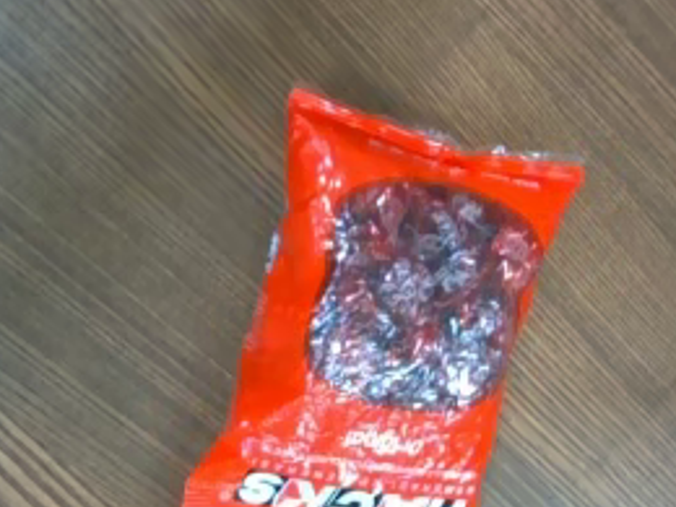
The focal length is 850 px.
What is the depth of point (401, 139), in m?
0.28
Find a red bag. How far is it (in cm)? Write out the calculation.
Location: (378, 349)
Opposite edges: (255, 320), (501, 386)
Apparent size = √((501 − 255)² + (386 − 320)²) = 255 px
True size ≈ 9.1 cm
Depth = focal length × true size / apparent size = 850 × 9.1 / 255 = 30.3 cm
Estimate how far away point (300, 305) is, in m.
0.28
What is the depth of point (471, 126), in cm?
30.8
